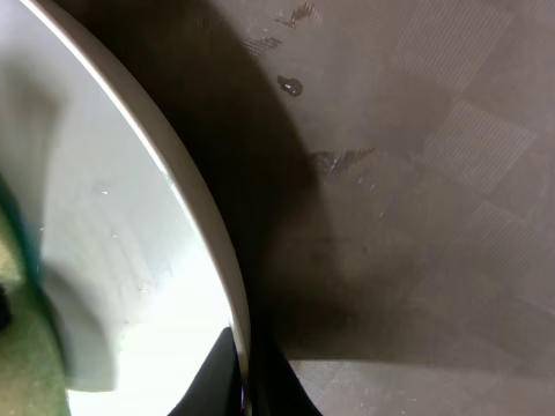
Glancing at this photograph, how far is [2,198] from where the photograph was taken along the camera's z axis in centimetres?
10.7

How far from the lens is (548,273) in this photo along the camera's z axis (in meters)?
0.07

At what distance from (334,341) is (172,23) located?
3.08 inches

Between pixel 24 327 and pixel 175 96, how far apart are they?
9.5cm

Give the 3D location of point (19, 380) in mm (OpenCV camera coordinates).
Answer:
(-83, 56, 113)

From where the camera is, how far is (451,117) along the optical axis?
0.06 meters

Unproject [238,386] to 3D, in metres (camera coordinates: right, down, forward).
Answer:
(-0.007, 0.033, 0.069)

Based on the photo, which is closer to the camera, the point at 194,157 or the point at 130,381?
the point at 194,157

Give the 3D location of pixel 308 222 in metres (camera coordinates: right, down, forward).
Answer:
(0.006, 0.003, 0.080)

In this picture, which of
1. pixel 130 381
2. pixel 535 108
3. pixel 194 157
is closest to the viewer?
pixel 535 108

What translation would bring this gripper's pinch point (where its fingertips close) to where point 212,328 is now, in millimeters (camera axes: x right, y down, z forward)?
(-9, -3, 3)

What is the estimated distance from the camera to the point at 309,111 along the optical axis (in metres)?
0.07

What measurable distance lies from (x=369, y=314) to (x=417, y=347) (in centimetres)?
1.2

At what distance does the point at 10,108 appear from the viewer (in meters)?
0.09

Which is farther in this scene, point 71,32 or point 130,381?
point 130,381

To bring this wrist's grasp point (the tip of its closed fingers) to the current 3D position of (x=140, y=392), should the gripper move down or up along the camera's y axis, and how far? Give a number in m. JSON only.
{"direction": "down", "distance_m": 0.027}

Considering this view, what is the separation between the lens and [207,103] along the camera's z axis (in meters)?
0.08

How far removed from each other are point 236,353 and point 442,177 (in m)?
0.05

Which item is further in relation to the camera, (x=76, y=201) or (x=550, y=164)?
(x=76, y=201)

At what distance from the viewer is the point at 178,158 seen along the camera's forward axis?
0.07 m

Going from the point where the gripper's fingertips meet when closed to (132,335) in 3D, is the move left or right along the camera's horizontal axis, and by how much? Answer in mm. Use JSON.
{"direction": "left", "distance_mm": 37}

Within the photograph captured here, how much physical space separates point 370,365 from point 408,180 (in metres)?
0.05

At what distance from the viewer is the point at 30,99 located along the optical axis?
8.8cm

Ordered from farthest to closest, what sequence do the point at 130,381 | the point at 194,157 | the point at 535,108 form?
the point at 130,381, the point at 194,157, the point at 535,108

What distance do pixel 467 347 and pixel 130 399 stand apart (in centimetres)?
10.6

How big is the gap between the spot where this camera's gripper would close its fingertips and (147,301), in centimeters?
3.2

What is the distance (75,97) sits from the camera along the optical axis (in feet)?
0.27
